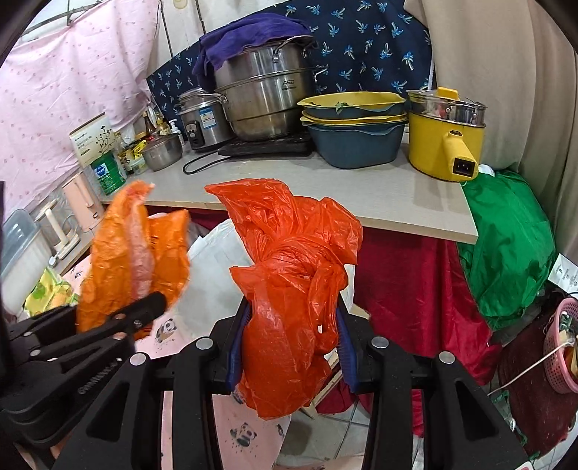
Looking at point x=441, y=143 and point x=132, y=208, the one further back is point x=441, y=143.
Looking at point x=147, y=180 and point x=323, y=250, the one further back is point x=147, y=180.
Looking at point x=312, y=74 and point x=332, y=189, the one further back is point x=312, y=74.
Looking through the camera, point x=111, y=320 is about 3.7 inches away.
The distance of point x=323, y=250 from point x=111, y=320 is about 5.0 inches.
